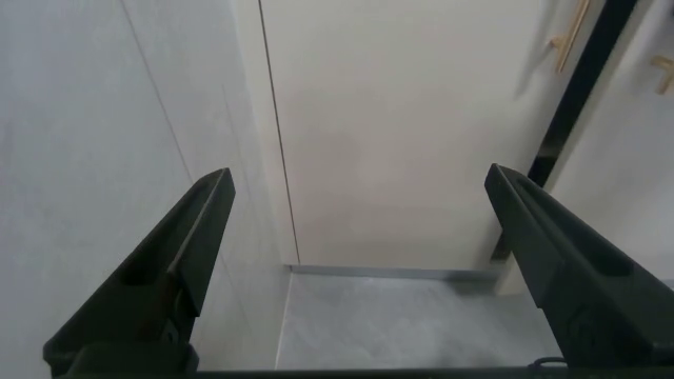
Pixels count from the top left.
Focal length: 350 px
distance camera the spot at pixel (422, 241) Roughly 67.5 cm.
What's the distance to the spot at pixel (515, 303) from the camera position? Roughly 78.5 cm.
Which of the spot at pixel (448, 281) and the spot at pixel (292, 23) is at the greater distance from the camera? The spot at pixel (448, 281).
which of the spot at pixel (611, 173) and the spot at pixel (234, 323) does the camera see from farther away The spot at pixel (611, 173).
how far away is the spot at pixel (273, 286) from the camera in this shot Roughly 65.4 cm.
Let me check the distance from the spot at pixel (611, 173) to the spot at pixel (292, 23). Roughly 53.5 cm.
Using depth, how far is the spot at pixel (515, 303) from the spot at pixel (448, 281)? Roughly 15.6 cm.
